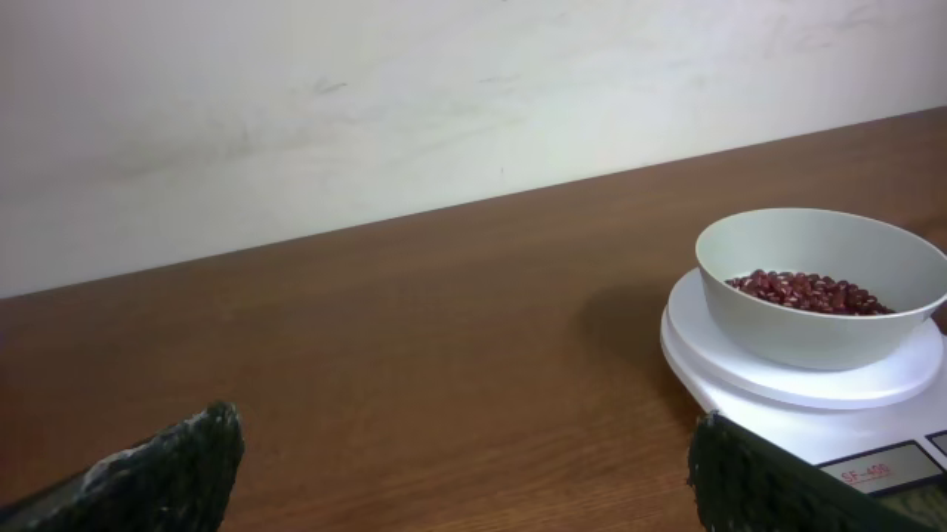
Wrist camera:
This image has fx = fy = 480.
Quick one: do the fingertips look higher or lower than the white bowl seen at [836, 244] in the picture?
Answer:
Lower
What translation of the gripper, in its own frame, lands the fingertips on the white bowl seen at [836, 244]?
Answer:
Right: 23.4 cm, then down: 5.0 cm, then forward: 21.2 cm
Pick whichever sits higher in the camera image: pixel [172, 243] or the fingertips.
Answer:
Pixel [172, 243]
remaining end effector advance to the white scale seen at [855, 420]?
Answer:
About 11.7 cm
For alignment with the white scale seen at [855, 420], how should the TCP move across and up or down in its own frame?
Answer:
Right: 19.9 cm, then down: 10.8 cm
